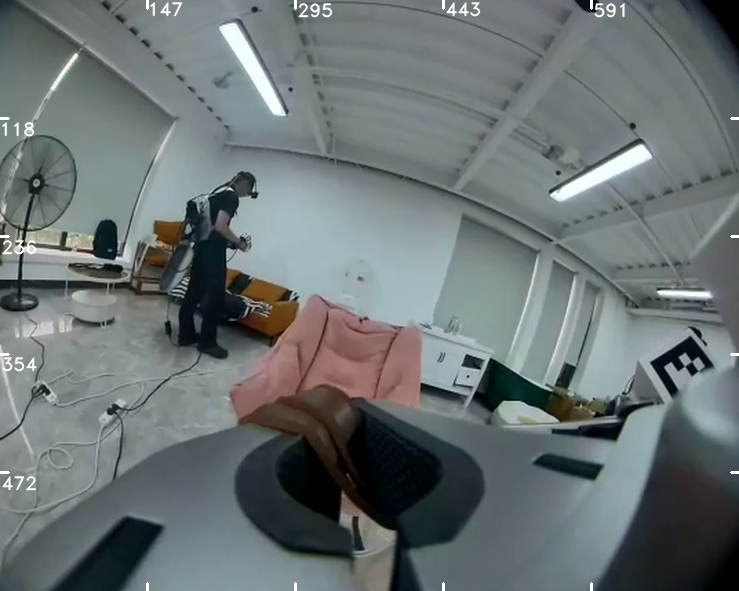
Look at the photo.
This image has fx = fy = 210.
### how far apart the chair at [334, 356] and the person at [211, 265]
126 cm

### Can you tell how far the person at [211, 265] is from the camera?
137 cm

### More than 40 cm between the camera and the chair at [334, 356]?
yes

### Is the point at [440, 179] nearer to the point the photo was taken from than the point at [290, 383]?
no

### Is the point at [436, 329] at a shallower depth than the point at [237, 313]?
no

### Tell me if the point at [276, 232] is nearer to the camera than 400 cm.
yes

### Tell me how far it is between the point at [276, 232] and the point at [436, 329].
250 cm

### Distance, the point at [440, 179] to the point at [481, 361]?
244 cm

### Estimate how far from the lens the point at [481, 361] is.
236 cm

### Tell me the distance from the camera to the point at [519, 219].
266 cm

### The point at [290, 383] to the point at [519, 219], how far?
347 cm

